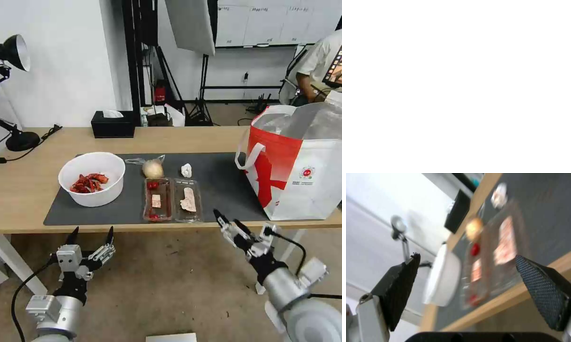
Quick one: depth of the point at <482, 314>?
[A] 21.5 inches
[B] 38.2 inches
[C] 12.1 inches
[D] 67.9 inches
C

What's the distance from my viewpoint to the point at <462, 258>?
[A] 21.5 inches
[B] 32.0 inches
A

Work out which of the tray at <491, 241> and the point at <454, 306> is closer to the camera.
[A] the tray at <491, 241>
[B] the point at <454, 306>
A

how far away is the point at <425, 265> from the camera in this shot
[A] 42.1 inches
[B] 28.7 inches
A

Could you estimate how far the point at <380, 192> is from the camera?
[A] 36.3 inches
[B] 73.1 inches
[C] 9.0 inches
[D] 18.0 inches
A

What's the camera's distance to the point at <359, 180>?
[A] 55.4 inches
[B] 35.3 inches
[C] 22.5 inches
B

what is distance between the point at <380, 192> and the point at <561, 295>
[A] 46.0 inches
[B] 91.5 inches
A

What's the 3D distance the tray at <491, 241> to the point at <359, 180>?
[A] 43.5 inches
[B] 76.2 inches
A

